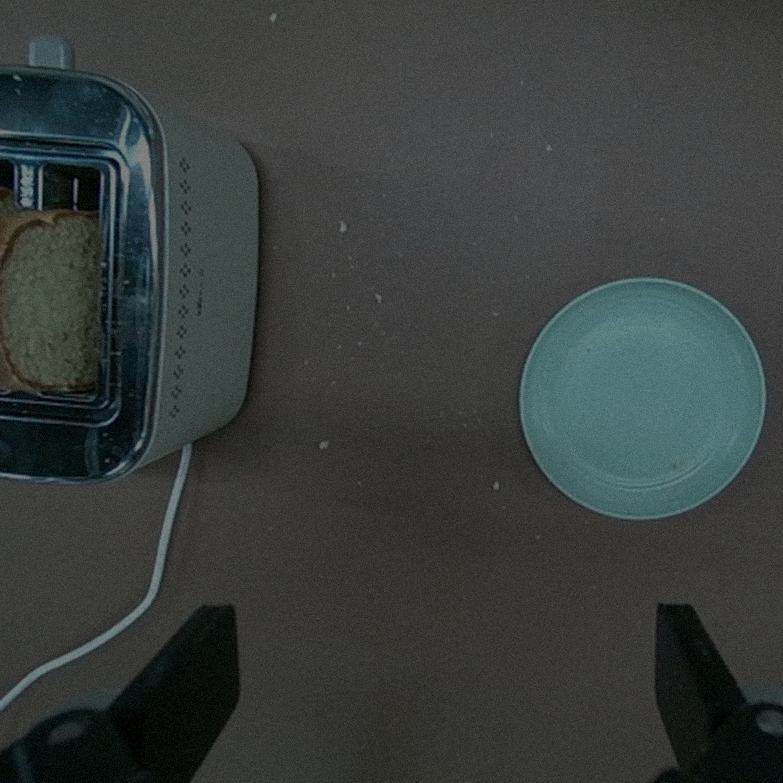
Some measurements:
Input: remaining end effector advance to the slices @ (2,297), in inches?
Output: 8.6 inches
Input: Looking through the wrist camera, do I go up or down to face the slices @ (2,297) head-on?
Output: up
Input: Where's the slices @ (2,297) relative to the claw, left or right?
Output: left
